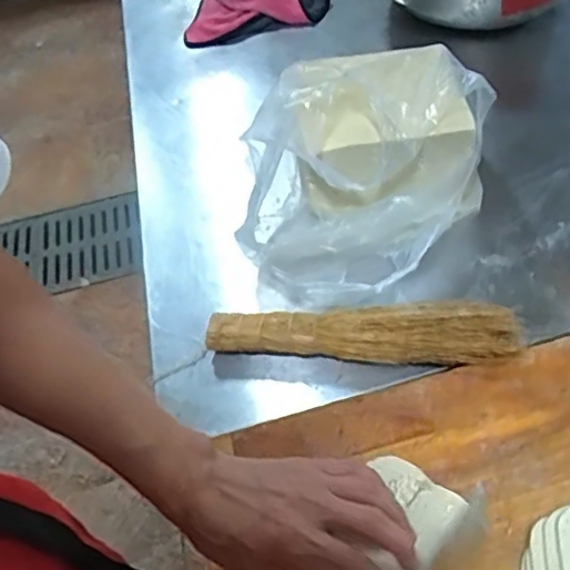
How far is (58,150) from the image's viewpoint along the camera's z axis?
225.1 centimetres

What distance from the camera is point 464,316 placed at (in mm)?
521

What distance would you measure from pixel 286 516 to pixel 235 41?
732 millimetres

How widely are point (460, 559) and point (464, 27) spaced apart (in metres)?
0.666

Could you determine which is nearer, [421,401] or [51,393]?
[51,393]

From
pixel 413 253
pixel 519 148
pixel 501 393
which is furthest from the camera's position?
pixel 519 148

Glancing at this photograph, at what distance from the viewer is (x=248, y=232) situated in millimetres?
603

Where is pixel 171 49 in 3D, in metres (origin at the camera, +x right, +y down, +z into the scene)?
(-0.168, -0.352, 0.954)

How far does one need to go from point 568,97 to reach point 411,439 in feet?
1.645

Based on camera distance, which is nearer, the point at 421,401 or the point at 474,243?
the point at 421,401

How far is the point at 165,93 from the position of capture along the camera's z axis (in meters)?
0.889

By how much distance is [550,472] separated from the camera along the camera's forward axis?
460mm

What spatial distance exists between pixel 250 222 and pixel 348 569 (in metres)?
0.320

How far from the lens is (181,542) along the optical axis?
1.347 m

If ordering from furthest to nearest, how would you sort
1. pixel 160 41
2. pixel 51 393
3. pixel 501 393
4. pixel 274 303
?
pixel 160 41 → pixel 274 303 → pixel 501 393 → pixel 51 393

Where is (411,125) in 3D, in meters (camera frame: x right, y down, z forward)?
(0.125, -0.157, 0.619)

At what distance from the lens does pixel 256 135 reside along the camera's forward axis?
625mm

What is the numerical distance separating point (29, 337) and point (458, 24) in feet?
2.265

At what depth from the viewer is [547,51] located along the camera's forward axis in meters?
0.790

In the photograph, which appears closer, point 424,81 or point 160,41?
point 424,81

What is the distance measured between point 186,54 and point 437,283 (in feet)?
1.783

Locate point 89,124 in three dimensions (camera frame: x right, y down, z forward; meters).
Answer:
(-0.670, -0.556, 2.253)

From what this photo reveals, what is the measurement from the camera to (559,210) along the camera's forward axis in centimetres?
63.4
